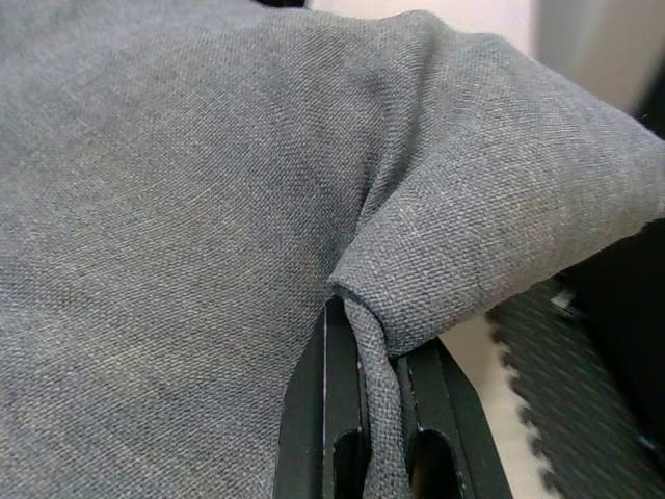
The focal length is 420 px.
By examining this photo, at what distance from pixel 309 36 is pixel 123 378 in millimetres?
106

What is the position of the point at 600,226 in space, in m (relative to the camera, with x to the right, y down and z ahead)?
(0.062, -0.004, 0.097)

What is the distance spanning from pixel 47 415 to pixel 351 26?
0.127 metres

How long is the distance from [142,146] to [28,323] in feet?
0.174

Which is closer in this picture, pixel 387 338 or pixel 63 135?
pixel 387 338

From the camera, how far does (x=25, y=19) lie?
15.4 centimetres

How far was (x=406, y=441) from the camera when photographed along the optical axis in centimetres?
6.9

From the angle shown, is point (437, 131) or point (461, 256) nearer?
point (461, 256)

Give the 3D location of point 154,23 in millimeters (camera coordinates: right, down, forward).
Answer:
(-61, -75, 143)

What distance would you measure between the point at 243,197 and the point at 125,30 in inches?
3.15

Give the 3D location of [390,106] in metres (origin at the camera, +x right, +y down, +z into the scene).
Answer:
(0.016, -0.039, 0.118)

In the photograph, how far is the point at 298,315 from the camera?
10.8cm

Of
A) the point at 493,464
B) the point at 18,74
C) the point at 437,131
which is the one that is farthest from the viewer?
the point at 18,74

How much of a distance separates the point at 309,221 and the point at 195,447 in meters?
0.060

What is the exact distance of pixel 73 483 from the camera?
0.083 metres

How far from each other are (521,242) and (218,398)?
7.1 cm

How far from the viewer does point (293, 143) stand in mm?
120

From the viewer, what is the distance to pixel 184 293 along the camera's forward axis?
10.1 cm

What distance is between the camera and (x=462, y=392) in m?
0.072

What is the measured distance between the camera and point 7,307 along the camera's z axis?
0.098 m

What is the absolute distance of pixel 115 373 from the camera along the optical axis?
91 millimetres

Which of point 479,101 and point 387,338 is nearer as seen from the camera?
point 387,338

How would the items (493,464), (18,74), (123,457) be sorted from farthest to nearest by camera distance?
(18,74), (123,457), (493,464)
